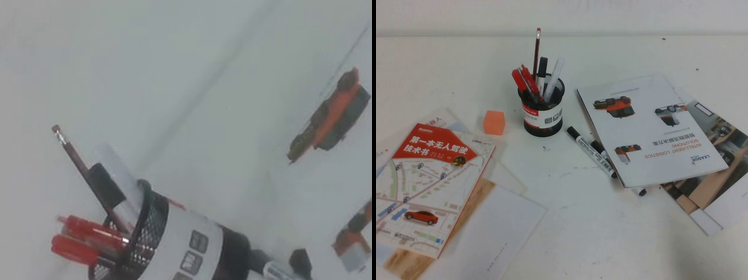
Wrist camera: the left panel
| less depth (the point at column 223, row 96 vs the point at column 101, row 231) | the point at column 101, row 231 |
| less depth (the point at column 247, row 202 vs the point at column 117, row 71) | the point at column 247, row 202 |
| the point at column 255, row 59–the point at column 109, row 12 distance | 19.3 centimetres |
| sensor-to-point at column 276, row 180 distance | 58.2 centimetres |
